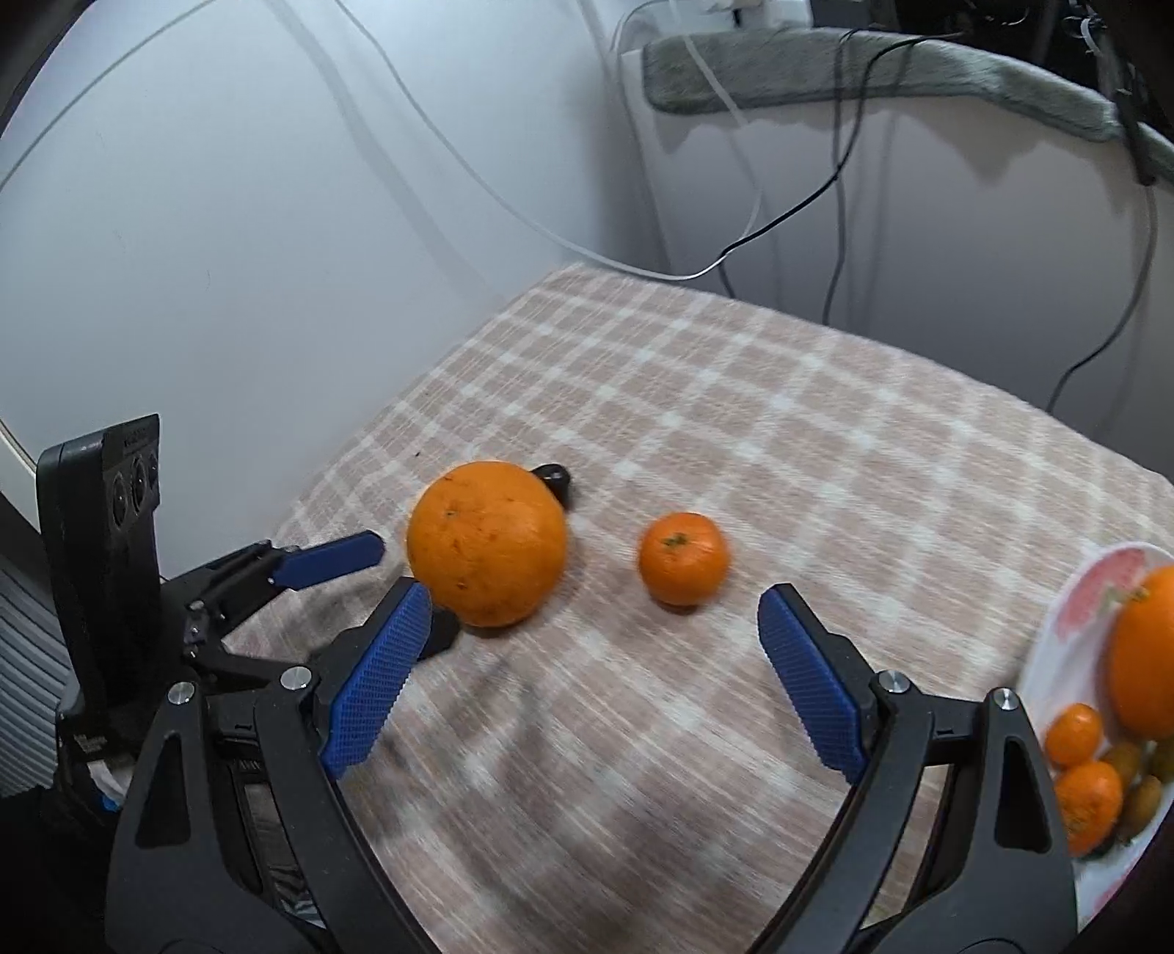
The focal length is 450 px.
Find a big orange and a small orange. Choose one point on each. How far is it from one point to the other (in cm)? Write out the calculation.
Big orange: at (486, 531), depth: about 16.8 cm
Small orange: at (682, 564), depth: about 16.1 cm
Gap in the image plane: about 7.4 cm
Depth gap = 16.8 - 16.1 = 0.7 cm
Straight-line distance = sqrt(gap in the image plane^2 + depth gap^2) = sqrt(7.4^2 + 0.7^2) = 7.4 cm
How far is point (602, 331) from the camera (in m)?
0.316
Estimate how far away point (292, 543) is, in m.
0.275
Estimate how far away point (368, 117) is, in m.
0.230
